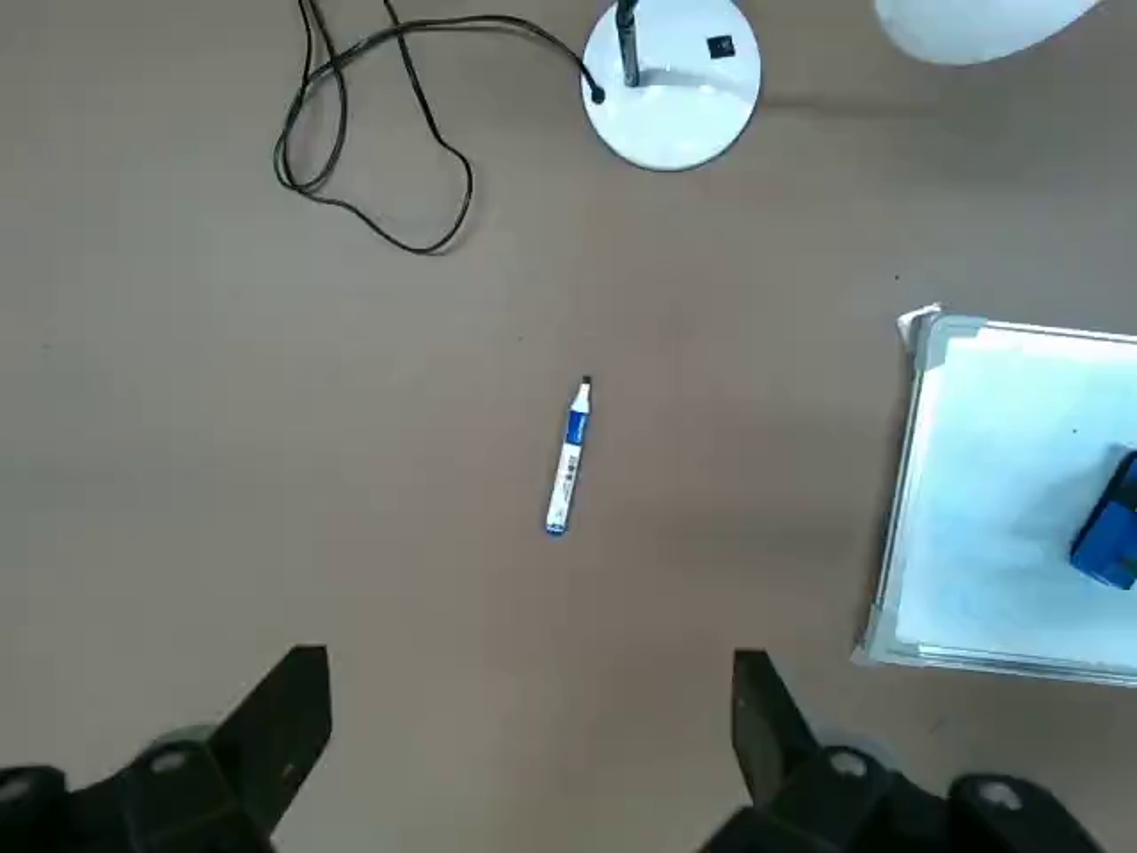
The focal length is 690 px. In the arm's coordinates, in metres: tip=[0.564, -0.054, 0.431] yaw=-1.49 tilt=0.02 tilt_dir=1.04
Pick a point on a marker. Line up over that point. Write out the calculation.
Marker: at (578, 413)
Where the gripper would land: (578, 439)
Offset right in the picture ≈ 0.000 m
Offset up in the picture ≈ 0.021 m
Picture right, in the arm's axes = (cos(yaw), sin(yaw)) = (cos(-1.49), sin(-1.49)) = (0.081, -0.997)
Picture up, in the arm's axes = (-sin(yaw), cos(yaw)) = (0.997, 0.081)
Move = offset right × picture right + offset up × picture up = 0.000 × (0.081, -0.997) + 0.021 × (0.997, 0.081) = (0.021, 0.002) m
New position = tip + move = (0.564, -0.054) + (0.021, 0.002) = (0.585, -0.052) m
Distance to move = √(0.021² + 0.002²) = 0.021 m
Lined up to begin with (within 0.02 m)? 0.021 ≥ 0.02, so no
